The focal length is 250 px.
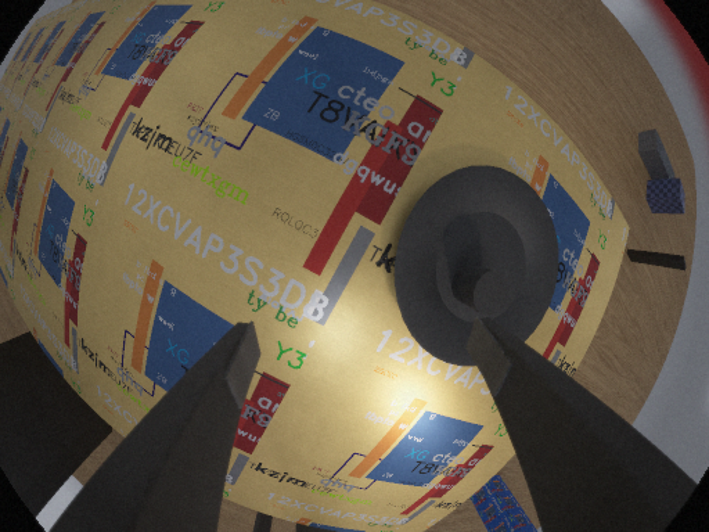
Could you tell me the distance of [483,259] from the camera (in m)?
0.191

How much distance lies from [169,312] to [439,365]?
24.4 cm

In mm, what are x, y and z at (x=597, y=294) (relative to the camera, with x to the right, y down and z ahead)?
(310, 36, 216)

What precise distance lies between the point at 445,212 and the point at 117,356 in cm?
35.8

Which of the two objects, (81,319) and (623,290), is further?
(623,290)

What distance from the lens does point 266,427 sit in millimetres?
200

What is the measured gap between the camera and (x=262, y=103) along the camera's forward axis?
16.5cm

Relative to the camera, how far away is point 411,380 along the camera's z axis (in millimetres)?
203

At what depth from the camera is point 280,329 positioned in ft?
0.619

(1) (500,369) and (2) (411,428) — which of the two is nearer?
(1) (500,369)

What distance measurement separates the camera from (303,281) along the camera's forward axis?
0.186 meters

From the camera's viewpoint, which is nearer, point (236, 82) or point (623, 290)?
point (236, 82)

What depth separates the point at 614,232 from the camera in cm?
20.9

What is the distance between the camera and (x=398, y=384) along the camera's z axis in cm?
20.3

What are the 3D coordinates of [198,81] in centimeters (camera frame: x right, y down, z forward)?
(-14.1, -16.8, 15.5)

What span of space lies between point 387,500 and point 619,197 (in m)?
1.928

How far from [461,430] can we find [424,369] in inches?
4.16
